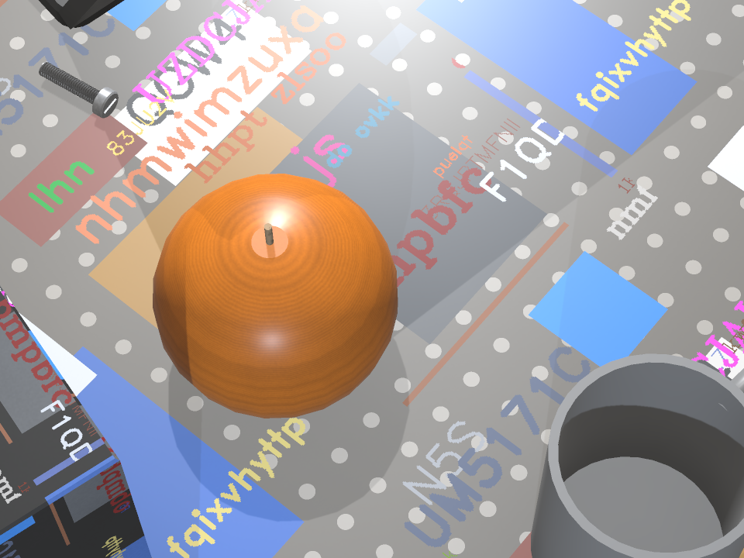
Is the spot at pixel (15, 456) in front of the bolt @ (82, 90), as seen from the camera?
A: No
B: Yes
B
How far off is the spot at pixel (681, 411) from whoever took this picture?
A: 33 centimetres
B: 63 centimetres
B
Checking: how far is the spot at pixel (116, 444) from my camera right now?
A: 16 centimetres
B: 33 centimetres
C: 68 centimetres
C
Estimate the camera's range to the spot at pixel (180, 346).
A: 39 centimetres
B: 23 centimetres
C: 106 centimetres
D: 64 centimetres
D
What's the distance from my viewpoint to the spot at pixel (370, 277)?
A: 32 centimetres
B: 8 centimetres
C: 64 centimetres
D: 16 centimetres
C
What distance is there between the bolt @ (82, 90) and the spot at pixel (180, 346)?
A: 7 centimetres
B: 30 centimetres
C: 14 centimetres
C
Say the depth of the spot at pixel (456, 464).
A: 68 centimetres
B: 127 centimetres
A
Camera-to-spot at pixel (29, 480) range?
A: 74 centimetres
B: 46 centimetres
B
